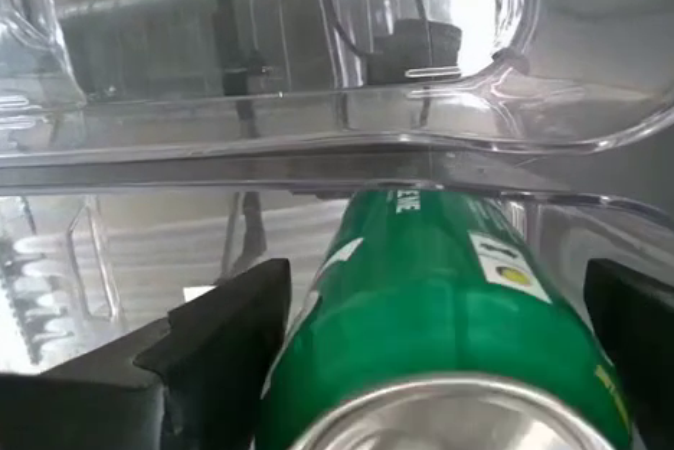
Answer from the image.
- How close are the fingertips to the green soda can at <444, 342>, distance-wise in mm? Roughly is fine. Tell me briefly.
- The distance from the fingertips to the green soda can at <444, 342> is 44 mm.
